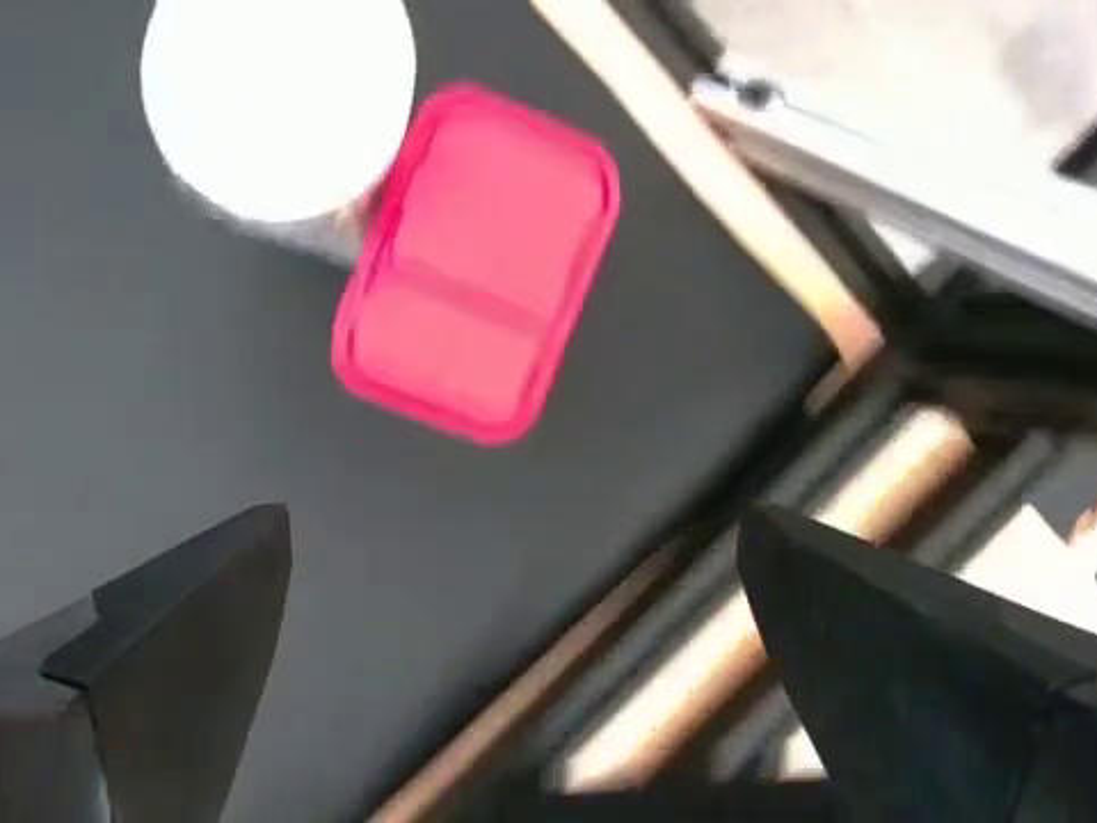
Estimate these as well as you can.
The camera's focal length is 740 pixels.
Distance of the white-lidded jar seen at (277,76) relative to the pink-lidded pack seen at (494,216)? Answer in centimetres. Just about 4.9 centimetres.
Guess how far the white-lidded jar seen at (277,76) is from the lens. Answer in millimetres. Close to 126 millimetres.
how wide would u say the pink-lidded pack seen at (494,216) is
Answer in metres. I'd put it at 0.048 metres.
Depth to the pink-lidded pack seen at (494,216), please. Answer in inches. 5.9 inches, roughly.
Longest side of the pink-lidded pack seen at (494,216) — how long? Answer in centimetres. Around 6.9 centimetres long.
